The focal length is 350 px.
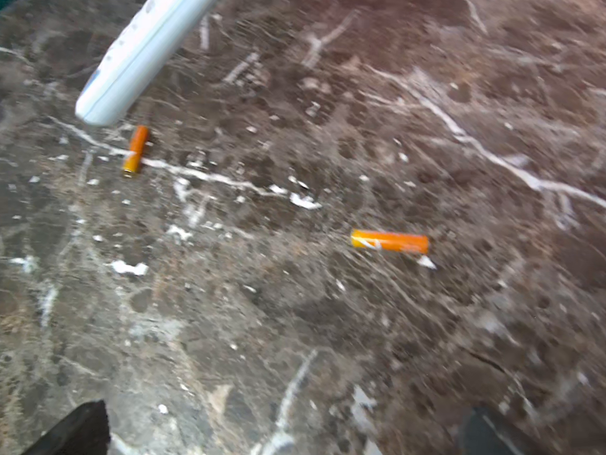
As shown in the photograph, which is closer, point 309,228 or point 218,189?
point 309,228

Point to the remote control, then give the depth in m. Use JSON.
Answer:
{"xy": [174, 8], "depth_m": 0.163}

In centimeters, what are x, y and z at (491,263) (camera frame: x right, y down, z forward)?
(10.3, 1.9, 20.3)

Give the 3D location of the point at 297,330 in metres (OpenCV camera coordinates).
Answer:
(-0.004, 0.057, 0.210)

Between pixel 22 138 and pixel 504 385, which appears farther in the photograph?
pixel 22 138

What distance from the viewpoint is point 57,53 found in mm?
390

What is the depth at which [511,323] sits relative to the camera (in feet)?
0.62

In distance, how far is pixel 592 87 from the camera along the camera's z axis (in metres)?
0.23

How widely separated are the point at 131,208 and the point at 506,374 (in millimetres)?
267

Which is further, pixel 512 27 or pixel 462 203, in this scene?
pixel 512 27

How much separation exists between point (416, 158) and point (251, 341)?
153 millimetres

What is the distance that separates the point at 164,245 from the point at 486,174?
8.63 inches

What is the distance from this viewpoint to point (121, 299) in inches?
9.53

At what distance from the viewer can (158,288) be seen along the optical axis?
0.786ft

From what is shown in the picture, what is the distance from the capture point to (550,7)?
26.6 centimetres

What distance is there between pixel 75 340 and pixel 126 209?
0.312 ft

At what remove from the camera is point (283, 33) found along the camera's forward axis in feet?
1.04

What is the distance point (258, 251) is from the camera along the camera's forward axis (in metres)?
0.23
